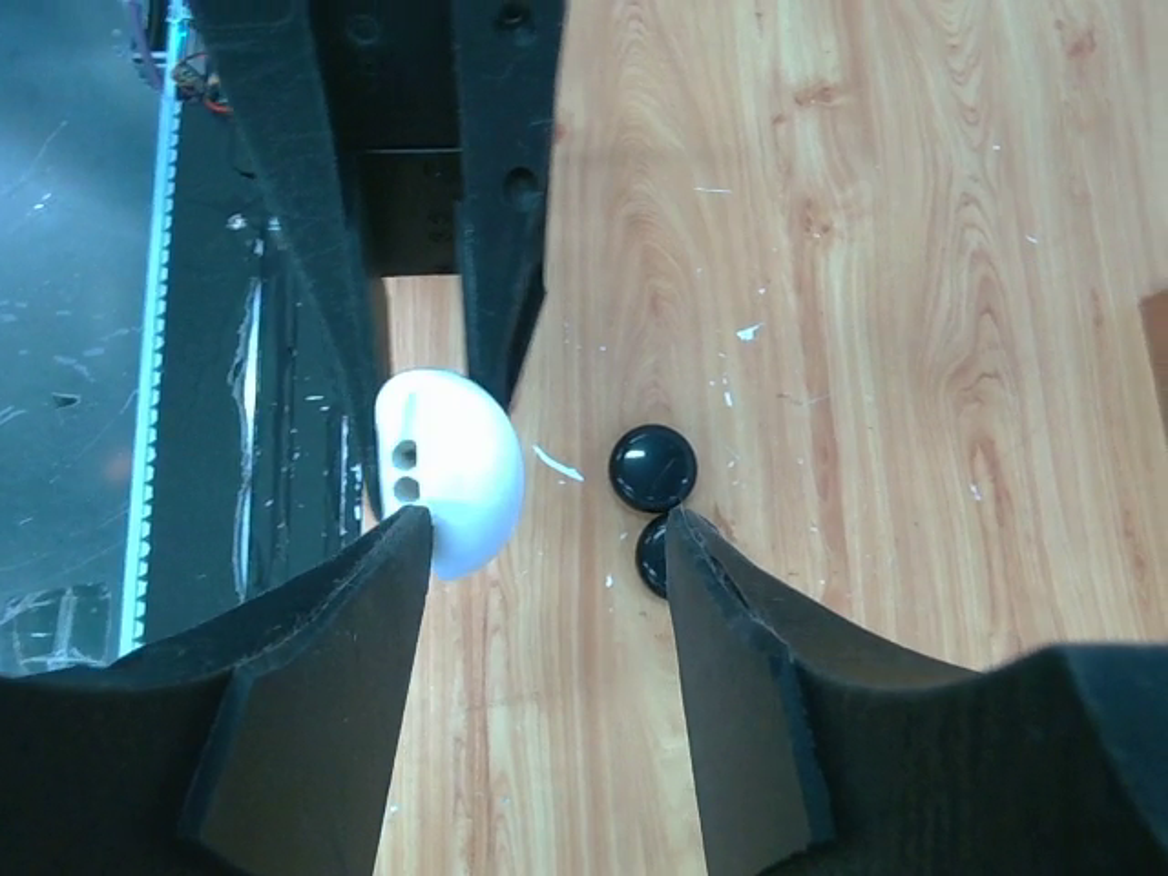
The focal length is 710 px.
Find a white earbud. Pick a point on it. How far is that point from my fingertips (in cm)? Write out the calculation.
Where the fingertips would meet: pixel (547, 527), depth ≈ 14.9 cm
White earbud: pixel (448, 442), depth ≈ 16.3 cm
Forward = object depth - fingertip depth = 16.3 - 14.9 = 1.4 cm
Right of the fingertips ≈ -2.4 cm
Down from the fingertips ≈ -1.7 cm
Total distance = √(forward² + right² + down²) = √(1.4² + (-2.4)² + (-1.7)²) = 3.3 cm
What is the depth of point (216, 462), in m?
0.40
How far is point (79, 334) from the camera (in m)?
0.41
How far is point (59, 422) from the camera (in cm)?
40.1
